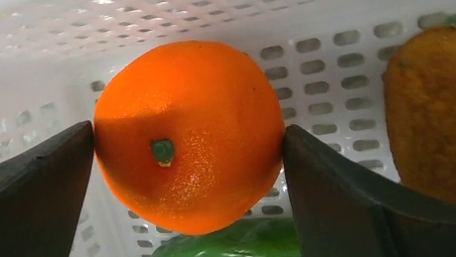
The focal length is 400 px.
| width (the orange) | 67 millimeters. |
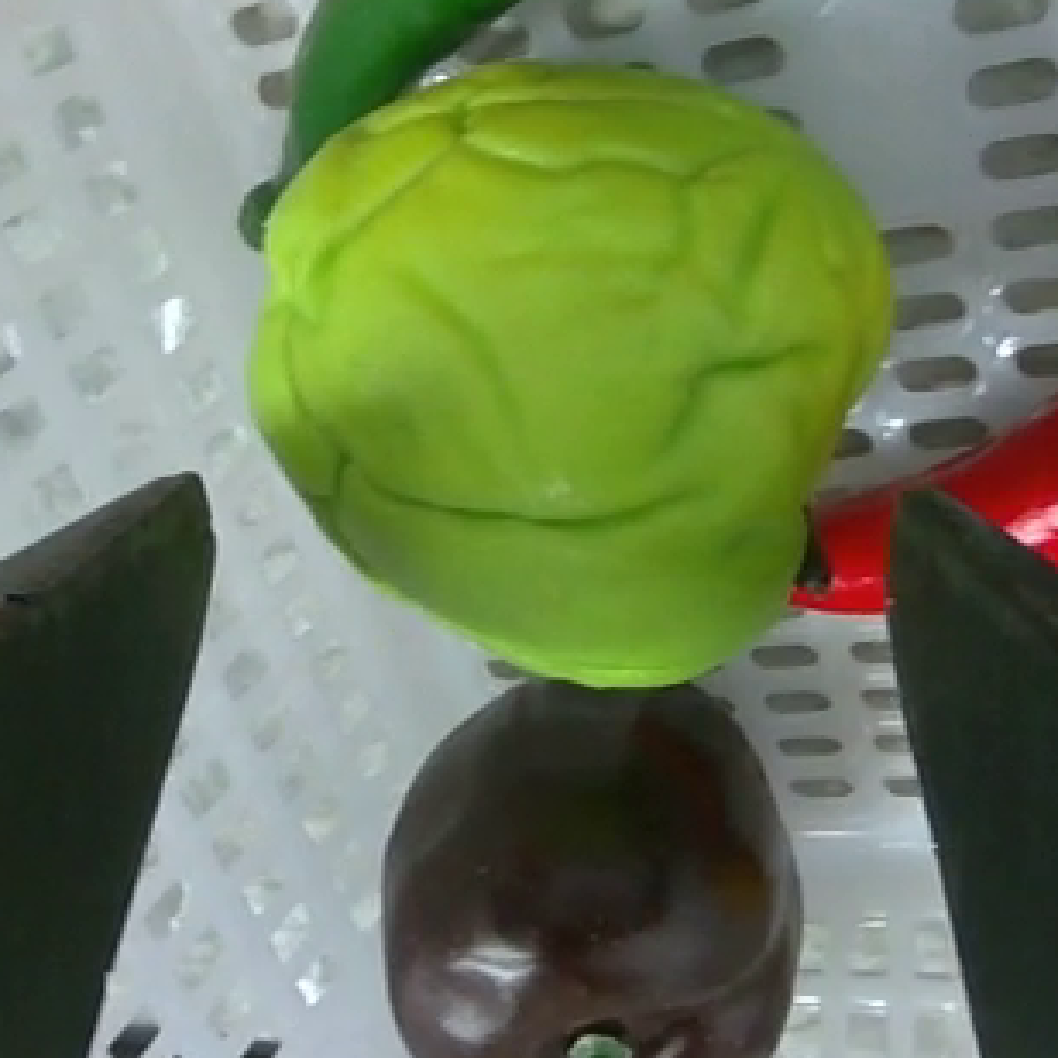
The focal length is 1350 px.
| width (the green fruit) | 61 millimeters. |
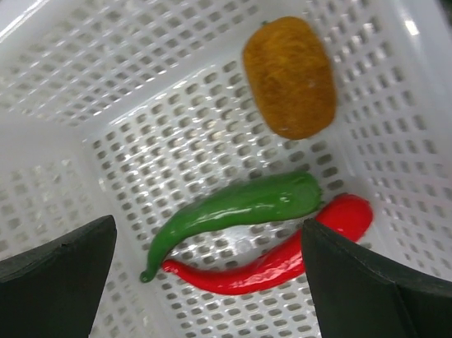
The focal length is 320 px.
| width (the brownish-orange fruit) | 41 millimeters. |
